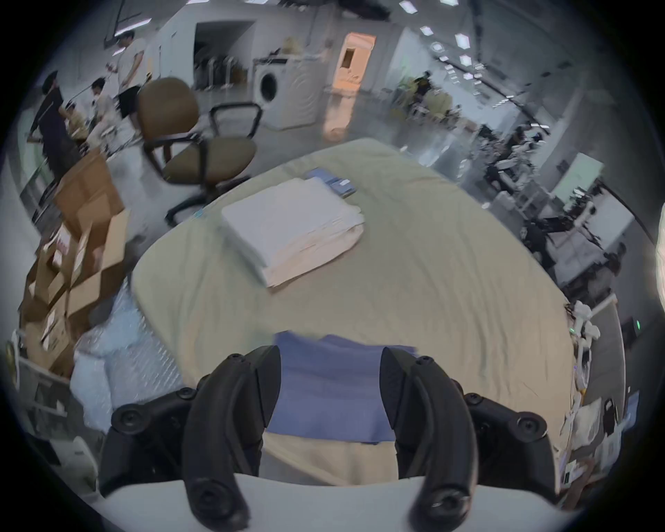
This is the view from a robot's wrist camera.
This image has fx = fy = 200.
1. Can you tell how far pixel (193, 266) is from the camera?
about 30.8 cm
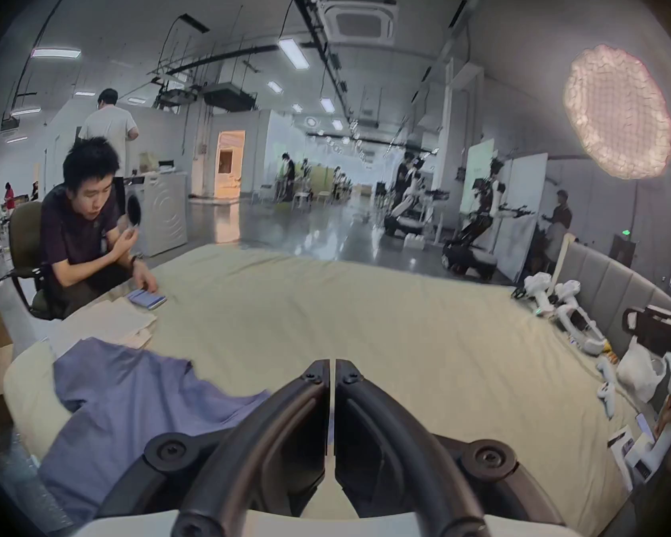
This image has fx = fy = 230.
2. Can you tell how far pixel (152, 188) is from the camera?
about 160.3 cm
